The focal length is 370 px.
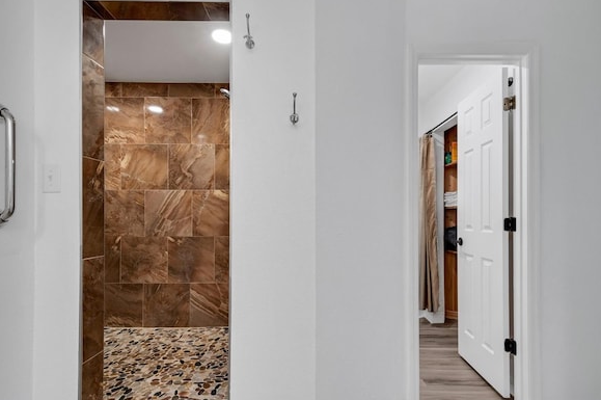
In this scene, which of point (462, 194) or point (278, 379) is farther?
point (462, 194)

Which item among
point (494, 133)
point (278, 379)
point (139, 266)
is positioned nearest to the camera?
point (278, 379)

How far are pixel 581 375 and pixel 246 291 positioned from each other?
1.89 metres

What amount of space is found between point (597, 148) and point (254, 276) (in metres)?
2.00

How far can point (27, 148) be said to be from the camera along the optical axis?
1.79 metres

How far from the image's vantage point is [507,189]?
224 cm

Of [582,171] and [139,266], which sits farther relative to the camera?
[139,266]

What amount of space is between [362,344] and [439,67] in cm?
258

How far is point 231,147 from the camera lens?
1.83 meters

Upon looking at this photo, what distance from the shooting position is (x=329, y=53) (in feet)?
5.93

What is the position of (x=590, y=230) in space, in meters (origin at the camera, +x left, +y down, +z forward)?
(-1.62, 0.17, 2.03)

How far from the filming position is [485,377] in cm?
246

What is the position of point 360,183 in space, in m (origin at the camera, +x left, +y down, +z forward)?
(-0.30, -0.08, 1.84)

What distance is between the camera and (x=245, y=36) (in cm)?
179

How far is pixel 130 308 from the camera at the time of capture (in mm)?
3215

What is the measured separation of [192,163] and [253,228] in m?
2.08

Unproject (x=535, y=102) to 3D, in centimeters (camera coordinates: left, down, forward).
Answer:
(-132, -55, 205)

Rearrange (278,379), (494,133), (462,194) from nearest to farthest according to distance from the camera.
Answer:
(278,379), (494,133), (462,194)

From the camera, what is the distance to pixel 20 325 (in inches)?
68.2

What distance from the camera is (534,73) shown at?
204 cm

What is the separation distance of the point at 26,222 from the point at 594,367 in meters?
3.01

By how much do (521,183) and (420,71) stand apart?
171 centimetres
